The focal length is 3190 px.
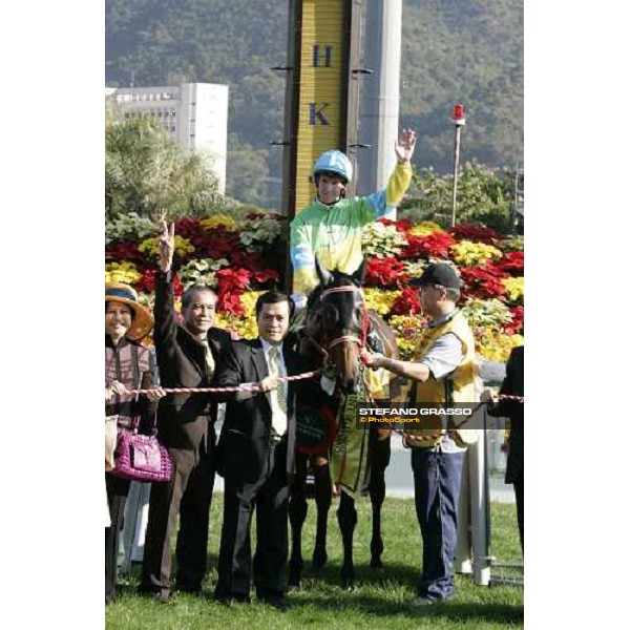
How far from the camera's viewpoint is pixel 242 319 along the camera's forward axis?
607 inches

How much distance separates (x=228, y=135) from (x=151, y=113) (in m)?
0.39

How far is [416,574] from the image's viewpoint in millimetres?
15098

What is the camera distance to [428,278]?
47.6ft

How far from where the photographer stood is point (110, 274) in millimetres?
15256

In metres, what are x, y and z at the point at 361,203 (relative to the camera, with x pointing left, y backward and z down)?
(-0.22, -14.96, -0.52)

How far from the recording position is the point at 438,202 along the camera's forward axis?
15707 mm

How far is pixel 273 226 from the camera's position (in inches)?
625

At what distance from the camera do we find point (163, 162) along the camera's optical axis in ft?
50.4

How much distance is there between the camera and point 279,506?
14.4 m

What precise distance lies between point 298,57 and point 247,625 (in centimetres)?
322

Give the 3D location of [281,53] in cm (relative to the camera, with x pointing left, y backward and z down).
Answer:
(16, -1559, -128)

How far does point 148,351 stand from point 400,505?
93.6 inches

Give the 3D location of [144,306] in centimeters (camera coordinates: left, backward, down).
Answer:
(82, -1534, -4)

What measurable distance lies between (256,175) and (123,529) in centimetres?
186

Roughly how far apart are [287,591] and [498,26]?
2.92m

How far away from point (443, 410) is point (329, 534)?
172 cm

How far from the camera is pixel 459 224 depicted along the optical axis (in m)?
15.9
